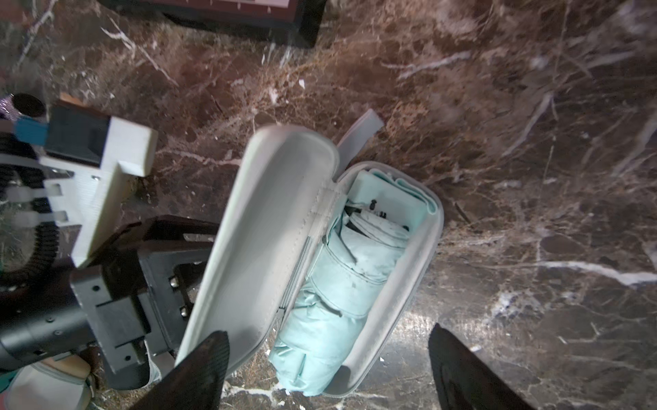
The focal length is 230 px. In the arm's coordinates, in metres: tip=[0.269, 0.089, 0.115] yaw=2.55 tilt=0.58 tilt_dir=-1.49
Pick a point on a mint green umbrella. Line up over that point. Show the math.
Mint green umbrella: at (337, 284)
Where the gripper would land: (361, 292)
Gap right in the picture: about -0.013 m
Gap up in the picture: about 0.005 m
Picture right, in the arm's axes = (cos(yaw), sin(yaw)) = (cos(2.55), sin(2.55)) = (-0.830, 0.558)
Picture up, in the arm's axes = (-sin(yaw), cos(yaw)) = (-0.558, -0.830)
Move = gap right * picture right + gap up * picture up = -0.013 * (-0.830, 0.558) + 0.005 * (-0.558, -0.830) = (0.008, -0.011) m
Goal = tip + move = (0.269, 0.089) + (0.008, -0.011) = (0.277, 0.078) m
Length of the move = sqrt(0.008^2 + (-0.011)^2) = 0.014 m
Lined up to begin with (within 0.02 m)? 0.014 < 0.02, so yes
